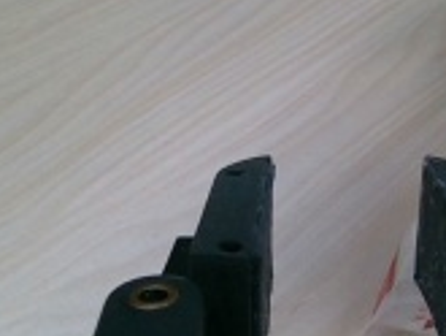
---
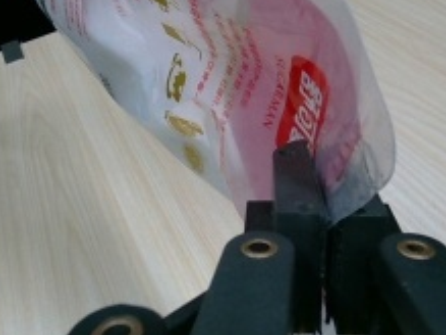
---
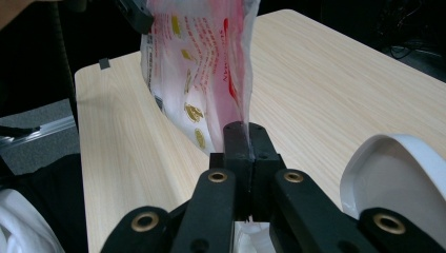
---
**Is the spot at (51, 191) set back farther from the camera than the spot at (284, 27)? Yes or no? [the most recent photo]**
no

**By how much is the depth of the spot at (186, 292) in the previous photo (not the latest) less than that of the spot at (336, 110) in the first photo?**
48 mm

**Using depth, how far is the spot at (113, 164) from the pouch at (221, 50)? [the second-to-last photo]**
262 mm

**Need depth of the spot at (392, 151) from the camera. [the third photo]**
120 mm

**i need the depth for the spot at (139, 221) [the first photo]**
293 mm

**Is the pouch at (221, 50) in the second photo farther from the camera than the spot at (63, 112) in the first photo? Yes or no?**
no

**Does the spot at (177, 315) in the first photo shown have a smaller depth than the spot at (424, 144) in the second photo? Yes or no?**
yes

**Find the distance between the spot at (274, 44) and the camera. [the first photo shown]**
372 mm

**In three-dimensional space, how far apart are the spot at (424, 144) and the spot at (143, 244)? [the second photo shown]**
228 mm

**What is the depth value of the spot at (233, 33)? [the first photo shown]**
378 mm

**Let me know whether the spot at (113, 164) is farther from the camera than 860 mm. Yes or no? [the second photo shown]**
no

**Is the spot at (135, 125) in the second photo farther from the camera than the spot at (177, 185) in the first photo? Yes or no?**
yes

